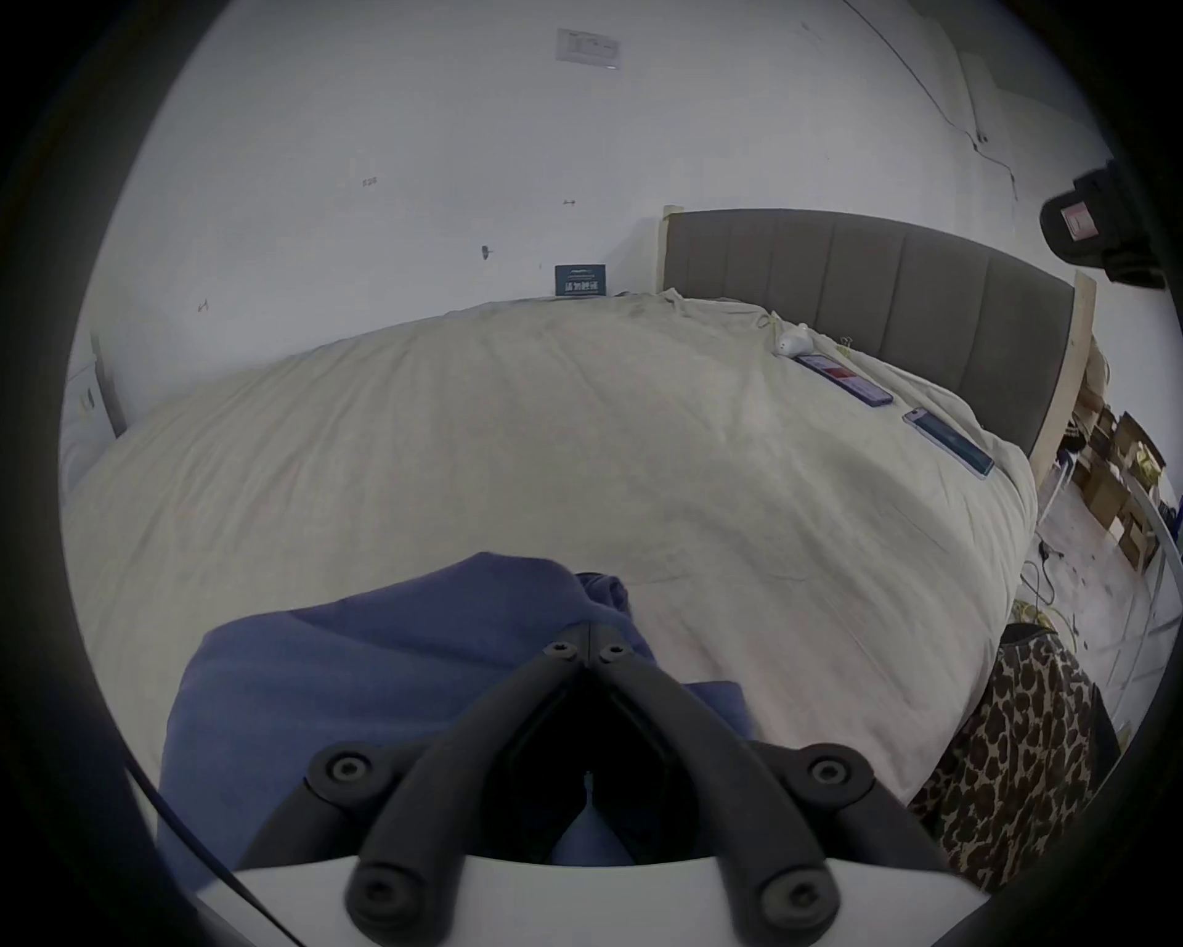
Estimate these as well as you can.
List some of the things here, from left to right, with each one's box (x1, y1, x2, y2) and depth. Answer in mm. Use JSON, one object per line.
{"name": "dark blue box", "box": [555, 264, 606, 297], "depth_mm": 1041}
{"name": "purple smartphone", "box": [794, 354, 893, 406], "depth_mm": 404}

